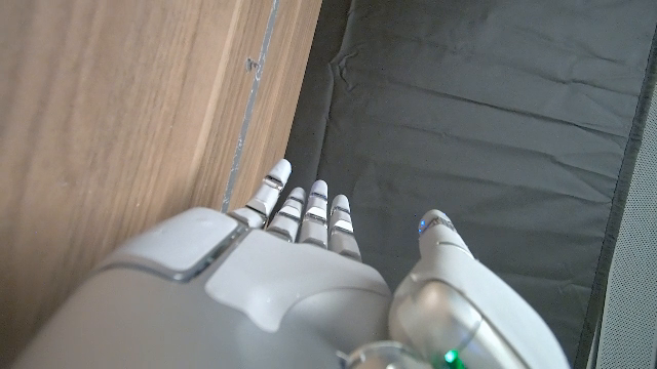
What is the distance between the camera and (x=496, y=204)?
54.9 cm

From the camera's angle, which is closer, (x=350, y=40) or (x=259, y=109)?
(x=259, y=109)

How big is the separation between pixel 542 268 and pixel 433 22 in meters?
0.611

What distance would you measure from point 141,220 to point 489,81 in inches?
27.28

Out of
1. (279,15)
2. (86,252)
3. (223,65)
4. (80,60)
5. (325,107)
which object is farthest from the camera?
(325,107)

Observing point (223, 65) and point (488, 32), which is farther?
point (488, 32)

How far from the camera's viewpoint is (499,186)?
549mm

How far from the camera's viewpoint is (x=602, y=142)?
56.1 centimetres

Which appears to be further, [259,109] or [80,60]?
[259,109]

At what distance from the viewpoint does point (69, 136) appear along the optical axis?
95 millimetres

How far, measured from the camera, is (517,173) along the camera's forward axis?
55.1 centimetres

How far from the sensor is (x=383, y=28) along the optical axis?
0.543 m

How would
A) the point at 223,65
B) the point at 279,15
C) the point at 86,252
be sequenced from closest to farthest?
the point at 86,252 < the point at 223,65 < the point at 279,15

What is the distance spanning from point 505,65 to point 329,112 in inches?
17.32

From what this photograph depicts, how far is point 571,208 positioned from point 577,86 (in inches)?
10.85

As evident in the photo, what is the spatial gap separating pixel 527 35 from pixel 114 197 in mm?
810

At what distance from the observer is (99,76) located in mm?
101

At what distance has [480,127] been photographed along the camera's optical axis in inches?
21.52

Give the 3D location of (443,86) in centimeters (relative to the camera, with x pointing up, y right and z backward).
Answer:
(23.4, 26.6, -54.4)

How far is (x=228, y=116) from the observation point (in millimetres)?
225

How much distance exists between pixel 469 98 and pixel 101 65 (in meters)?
0.639

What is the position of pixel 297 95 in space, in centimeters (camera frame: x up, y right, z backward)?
(19.9, -7.9, -50.8)

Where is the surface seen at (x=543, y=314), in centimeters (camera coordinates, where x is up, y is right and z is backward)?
(-27.4, 51.4, -55.5)
